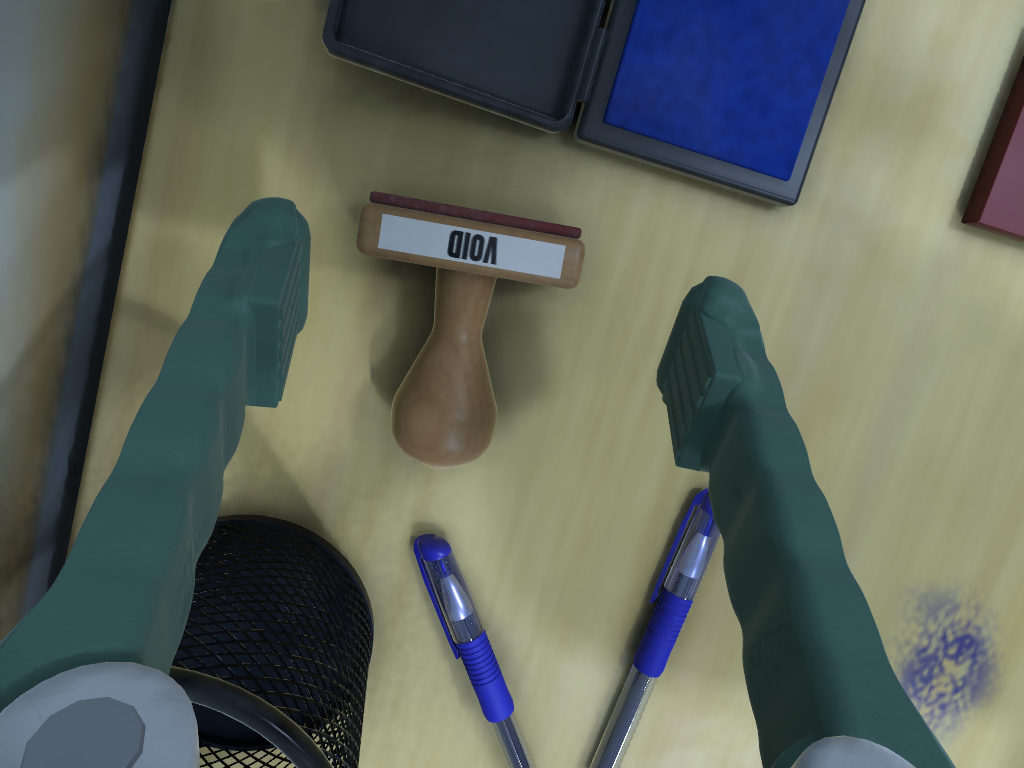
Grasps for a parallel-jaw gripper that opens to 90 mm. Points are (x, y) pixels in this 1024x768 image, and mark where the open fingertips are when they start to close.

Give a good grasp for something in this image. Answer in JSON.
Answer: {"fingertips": [[359, 345], [599, 315]]}

